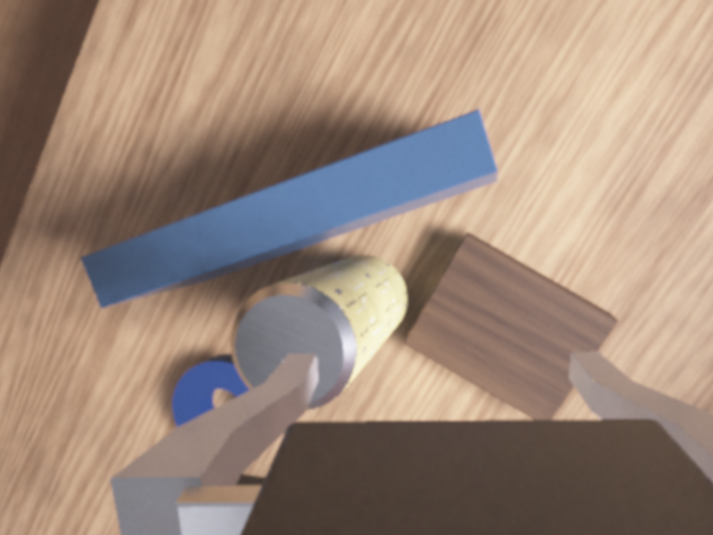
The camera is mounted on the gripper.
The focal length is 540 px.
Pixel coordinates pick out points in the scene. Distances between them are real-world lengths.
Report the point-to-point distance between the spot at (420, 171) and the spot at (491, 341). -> 12.3 centimetres
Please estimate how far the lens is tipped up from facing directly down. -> 16°
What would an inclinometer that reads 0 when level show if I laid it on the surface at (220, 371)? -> 1°
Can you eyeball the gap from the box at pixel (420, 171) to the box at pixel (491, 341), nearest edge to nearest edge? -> 2.2 centimetres
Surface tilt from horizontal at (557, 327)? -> 0°
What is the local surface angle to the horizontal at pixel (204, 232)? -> 0°
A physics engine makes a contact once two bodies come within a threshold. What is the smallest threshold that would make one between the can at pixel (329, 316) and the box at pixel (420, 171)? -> 1.5 centimetres
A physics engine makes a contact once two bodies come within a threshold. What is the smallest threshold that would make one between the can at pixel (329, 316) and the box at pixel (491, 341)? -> 0.9 centimetres
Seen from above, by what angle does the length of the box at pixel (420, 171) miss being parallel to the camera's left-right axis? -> 19°
